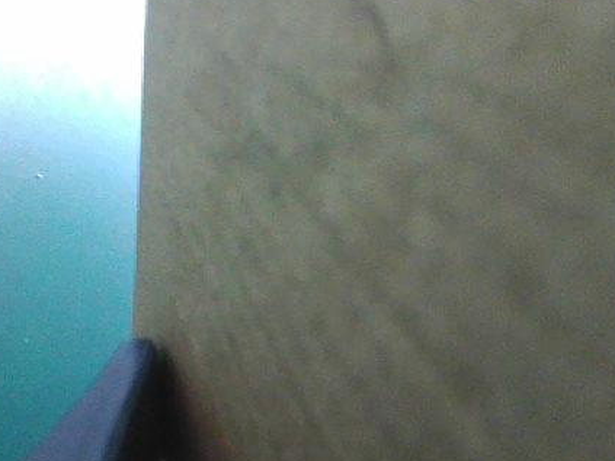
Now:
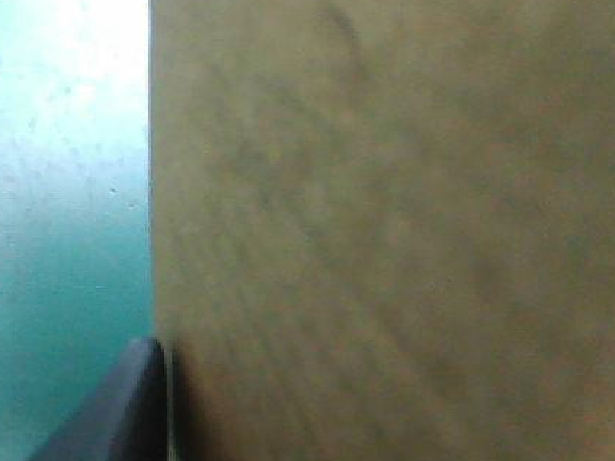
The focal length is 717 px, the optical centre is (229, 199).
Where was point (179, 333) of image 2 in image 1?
moved
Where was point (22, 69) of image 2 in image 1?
out of view
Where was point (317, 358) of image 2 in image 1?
moved
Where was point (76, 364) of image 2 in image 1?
out of view
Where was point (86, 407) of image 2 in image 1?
on the gripper
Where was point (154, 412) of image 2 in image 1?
on the gripper
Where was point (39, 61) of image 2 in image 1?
out of view
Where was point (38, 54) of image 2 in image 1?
out of view
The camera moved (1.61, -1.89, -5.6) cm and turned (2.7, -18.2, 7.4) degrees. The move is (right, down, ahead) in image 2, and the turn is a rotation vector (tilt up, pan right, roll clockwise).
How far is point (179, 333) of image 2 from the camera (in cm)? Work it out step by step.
Same point in image 1: it moved, so can't triangulate
Depth by eye ≈ 10.5 cm
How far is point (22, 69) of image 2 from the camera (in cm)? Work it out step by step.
Same point in image 1: out of view, so can't triangulate
Depth by eye ≈ 30.8 cm
